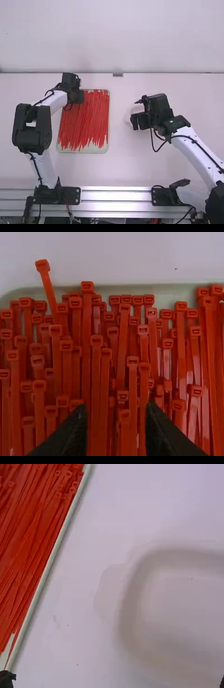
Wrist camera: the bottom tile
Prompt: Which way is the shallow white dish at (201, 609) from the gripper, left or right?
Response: right

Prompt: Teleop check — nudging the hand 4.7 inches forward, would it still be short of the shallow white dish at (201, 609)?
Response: Yes.

